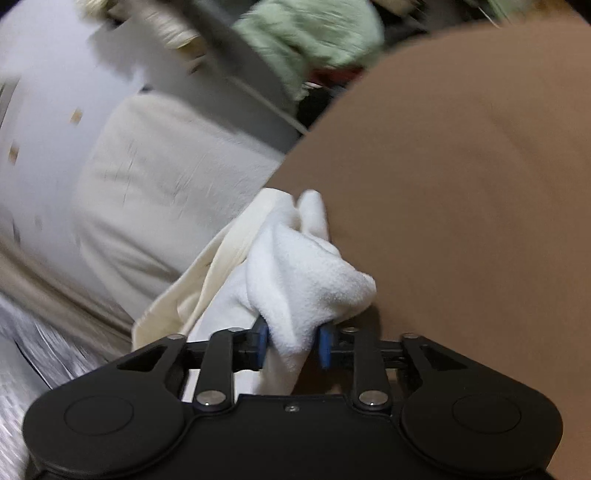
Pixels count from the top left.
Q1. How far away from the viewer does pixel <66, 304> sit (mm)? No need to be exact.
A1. Roughly 1092 mm.

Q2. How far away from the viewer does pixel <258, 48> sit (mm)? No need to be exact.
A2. Roughly 717 mm.

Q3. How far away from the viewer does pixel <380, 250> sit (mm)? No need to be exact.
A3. Roughly 188 mm.

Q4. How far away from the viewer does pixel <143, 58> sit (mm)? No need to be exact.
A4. Roughly 837 mm.

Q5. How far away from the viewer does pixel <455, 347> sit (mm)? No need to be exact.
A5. Roughly 107 mm.

